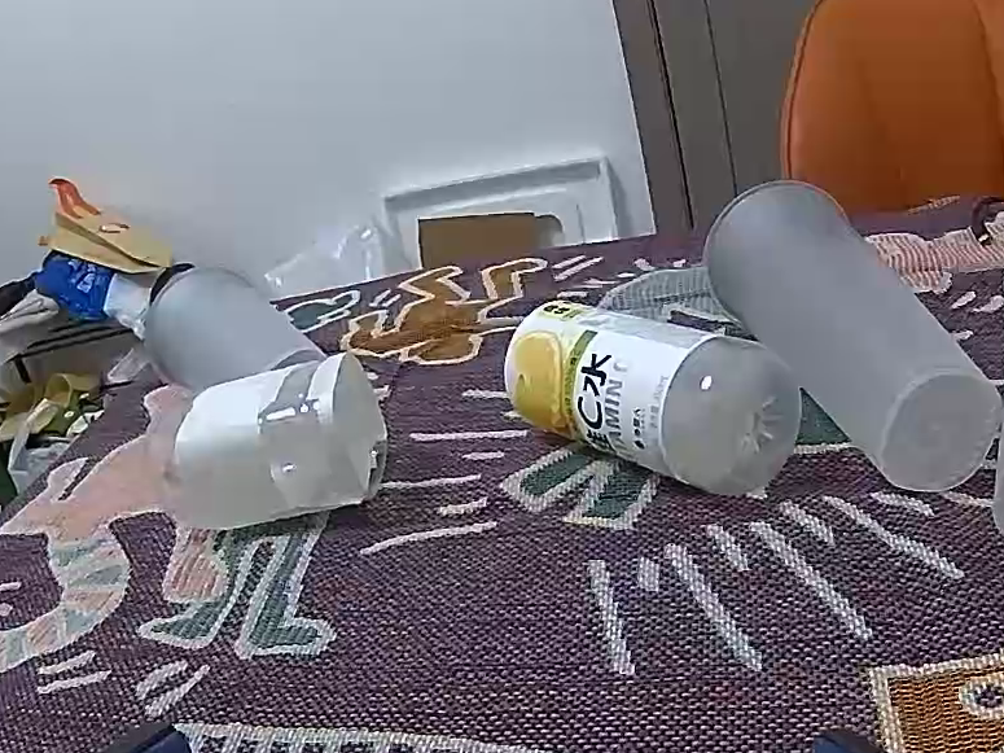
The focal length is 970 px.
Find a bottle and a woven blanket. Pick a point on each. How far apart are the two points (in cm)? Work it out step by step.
Bottle: at (696, 408), depth ≈ 36.0 cm
Woven blanket: at (502, 718), depth ≈ 31.0 cm
Difference across the image ≈ 12.9 cm
Depth difference = 36.0 - 31.0 = 5.0 cm
Distance = √(difference across the image² + depth difference²) = √(12.9² + 5.0²) = 13.8 cm
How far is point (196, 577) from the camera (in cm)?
42.8
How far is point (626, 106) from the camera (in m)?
1.73
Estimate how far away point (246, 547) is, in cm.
43.6
